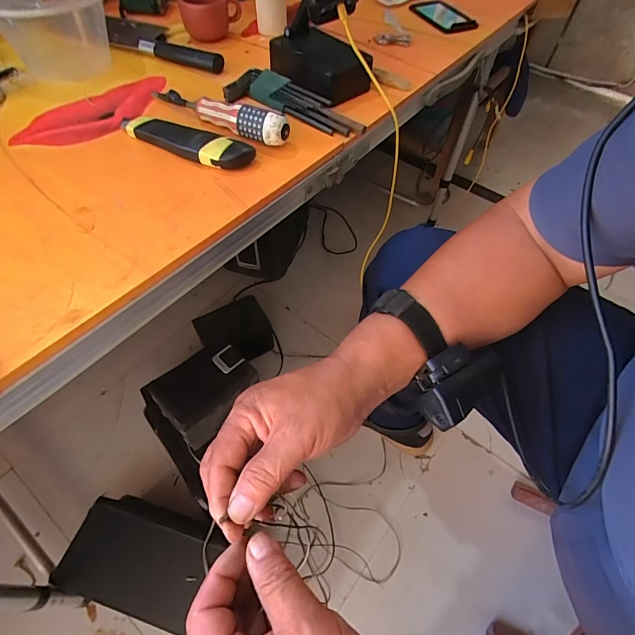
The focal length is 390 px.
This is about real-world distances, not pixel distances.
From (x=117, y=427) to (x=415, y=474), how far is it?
59.7 cm

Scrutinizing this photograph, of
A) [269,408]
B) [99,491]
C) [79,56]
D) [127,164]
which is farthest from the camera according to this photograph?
[99,491]

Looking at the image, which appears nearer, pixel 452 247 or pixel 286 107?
pixel 452 247

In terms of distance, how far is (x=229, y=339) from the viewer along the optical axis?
0.83m

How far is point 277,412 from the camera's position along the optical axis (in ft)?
0.82

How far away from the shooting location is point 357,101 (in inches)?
18.77

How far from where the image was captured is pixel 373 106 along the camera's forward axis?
476 millimetres

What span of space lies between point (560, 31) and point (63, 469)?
76.08 inches

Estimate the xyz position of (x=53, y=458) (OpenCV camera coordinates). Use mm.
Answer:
(-493, 264, 722)

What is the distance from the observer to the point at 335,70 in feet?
1.40

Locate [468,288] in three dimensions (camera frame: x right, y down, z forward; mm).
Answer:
(116, -22, 298)

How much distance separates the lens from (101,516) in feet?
1.84

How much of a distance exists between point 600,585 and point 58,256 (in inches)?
18.81

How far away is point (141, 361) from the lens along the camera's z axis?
2.739 feet

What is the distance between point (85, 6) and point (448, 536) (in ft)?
3.09

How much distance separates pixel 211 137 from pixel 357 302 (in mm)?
632

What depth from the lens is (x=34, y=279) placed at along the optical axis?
298 mm

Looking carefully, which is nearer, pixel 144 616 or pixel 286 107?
pixel 286 107

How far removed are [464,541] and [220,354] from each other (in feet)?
1.76

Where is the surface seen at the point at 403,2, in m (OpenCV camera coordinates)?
(0.134, -0.491, 0.600)

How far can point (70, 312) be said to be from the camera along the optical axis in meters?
0.28

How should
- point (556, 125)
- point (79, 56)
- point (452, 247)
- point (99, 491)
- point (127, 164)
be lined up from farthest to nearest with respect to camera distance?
point (556, 125) > point (99, 491) > point (79, 56) > point (127, 164) > point (452, 247)

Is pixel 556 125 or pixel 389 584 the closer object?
pixel 389 584
